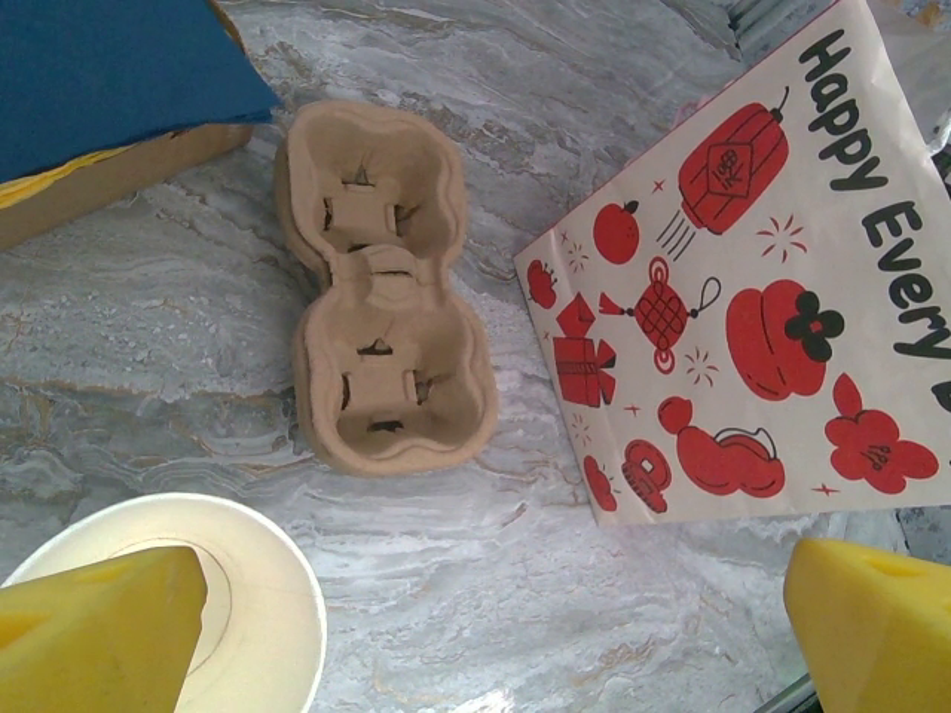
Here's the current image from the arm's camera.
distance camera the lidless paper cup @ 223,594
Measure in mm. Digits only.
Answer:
257
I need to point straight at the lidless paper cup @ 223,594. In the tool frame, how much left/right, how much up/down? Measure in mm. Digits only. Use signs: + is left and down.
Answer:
[118, 134]
